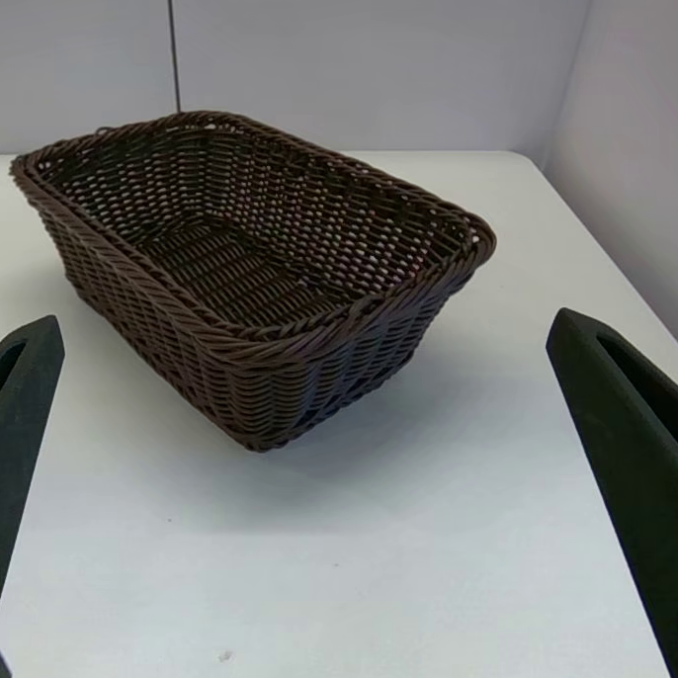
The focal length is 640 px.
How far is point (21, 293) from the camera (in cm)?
50.4
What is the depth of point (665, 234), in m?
0.486
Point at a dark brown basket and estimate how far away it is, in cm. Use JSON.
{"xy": [254, 261], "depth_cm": 50.8}
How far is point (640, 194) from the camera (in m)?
0.520
